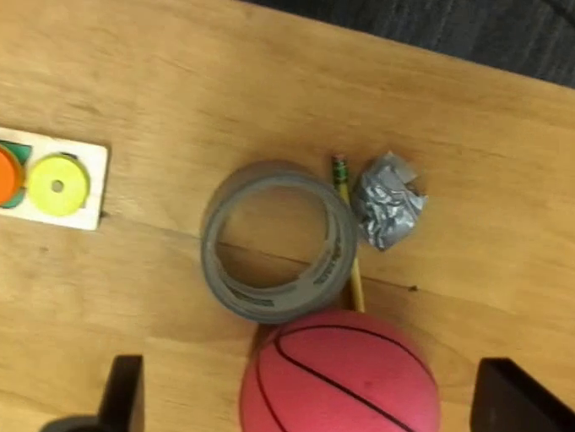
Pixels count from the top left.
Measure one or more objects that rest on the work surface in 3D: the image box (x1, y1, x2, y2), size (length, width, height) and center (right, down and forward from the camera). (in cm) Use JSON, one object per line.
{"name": "gray duct tape roll", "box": [201, 161, 357, 325], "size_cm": [9.3, 9.0, 4.4], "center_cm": [-0.8, 1.4, 38.7]}

